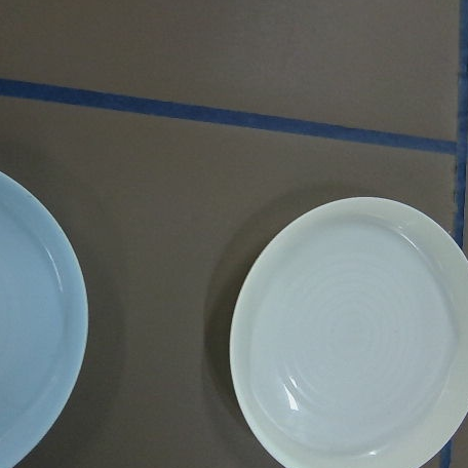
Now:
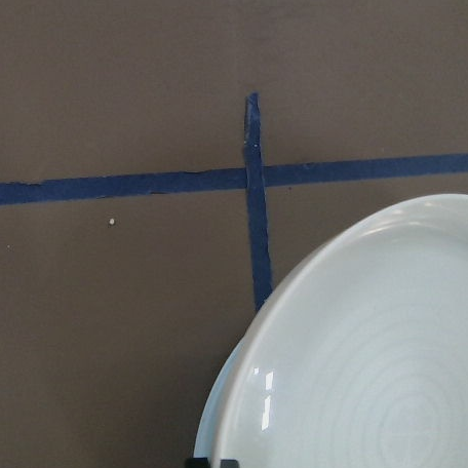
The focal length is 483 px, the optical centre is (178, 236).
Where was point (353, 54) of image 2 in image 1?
out of view
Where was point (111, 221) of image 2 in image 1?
out of view
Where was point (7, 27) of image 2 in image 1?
out of view
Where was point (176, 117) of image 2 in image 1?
out of view
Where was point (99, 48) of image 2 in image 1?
out of view
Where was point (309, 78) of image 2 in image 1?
out of view
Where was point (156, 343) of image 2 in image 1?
out of view
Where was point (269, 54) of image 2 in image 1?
out of view
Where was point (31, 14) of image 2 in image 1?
out of view
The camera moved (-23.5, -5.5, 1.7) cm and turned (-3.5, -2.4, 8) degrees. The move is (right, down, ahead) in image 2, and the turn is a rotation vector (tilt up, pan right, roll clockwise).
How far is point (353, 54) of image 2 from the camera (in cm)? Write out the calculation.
Match in image 1: out of view, so can't triangulate
Depth ≈ 23.7 cm
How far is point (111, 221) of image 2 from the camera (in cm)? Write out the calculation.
Match in image 1: out of view, so can't triangulate
Depth ≈ 21.8 cm
